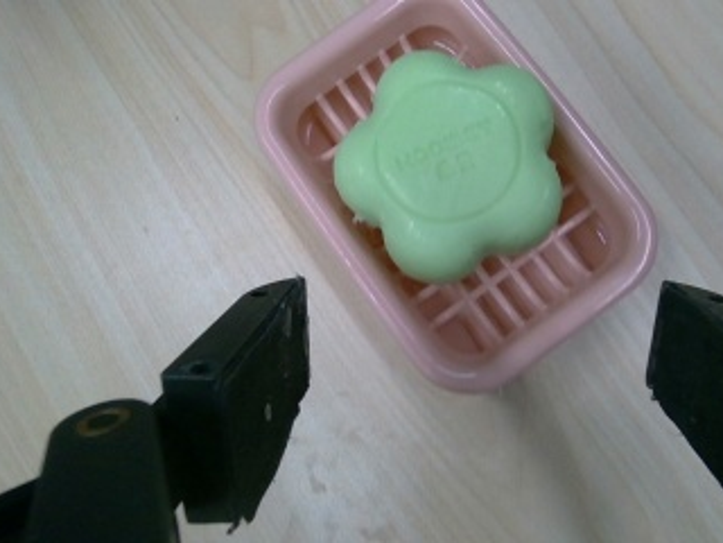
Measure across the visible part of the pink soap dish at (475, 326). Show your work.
Actual size: about 8.3 cm
Edge pixels: (344, 262), (563, 102)
Apparent size = sqrt((563 - 344)^2 + (262 - 102)^2) = 271 px
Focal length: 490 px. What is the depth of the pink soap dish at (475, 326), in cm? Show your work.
Depth = focal length * actual size / apparent size = 490 * 8.3 / 271 = 15.0 cm
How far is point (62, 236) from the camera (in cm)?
19.1
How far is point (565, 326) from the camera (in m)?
0.14
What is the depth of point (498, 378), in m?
0.14
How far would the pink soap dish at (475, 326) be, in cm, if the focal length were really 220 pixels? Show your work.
Depth = focal length * actual size / apparent size = 220 * 8.3 / 271 = 6.7 cm
